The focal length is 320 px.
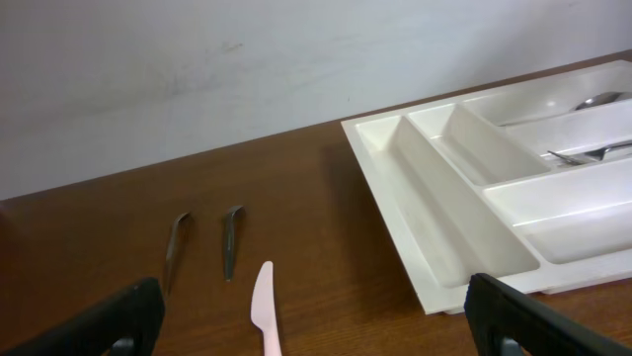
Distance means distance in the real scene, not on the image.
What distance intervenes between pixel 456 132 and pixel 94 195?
23.61 inches

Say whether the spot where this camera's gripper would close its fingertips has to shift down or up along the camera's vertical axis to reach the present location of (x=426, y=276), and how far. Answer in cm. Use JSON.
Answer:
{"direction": "down", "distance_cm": 3.8}

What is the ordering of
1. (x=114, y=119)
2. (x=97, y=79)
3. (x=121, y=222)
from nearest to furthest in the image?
(x=121, y=222) → (x=97, y=79) → (x=114, y=119)

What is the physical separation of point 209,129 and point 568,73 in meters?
0.589

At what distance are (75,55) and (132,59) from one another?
8.2 centimetres

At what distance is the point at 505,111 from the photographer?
18.99 inches

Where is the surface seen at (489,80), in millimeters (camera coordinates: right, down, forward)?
(341, -195, 631)

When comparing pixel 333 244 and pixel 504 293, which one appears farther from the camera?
pixel 333 244

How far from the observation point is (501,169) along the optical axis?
1.219 ft

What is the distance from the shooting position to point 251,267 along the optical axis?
0.339 m

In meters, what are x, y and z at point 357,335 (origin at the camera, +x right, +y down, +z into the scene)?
(0.033, 0.126, 0.256)

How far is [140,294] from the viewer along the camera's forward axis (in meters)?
0.084

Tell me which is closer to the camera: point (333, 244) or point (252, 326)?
point (252, 326)

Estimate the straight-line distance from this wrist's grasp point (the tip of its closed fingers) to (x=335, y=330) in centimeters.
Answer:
19.1

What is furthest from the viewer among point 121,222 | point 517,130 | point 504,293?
point 121,222

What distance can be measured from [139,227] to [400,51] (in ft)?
1.676

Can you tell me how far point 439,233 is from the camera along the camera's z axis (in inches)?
12.97

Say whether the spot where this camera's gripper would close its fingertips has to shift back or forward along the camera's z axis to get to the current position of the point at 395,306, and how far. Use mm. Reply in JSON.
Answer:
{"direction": "forward", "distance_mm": 176}

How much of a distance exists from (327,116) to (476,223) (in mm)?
379

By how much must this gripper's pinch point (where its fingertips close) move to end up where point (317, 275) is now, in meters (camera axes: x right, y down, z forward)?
(0.001, 0.061, 0.219)

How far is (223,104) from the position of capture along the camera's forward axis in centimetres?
56.9

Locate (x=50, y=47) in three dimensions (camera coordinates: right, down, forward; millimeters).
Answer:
(-406, -199, 483)

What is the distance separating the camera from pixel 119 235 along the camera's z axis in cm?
43.2

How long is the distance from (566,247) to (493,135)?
153 millimetres

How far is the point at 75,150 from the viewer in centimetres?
56.6

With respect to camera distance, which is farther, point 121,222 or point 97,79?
point 97,79

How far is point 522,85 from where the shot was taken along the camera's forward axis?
0.474 metres
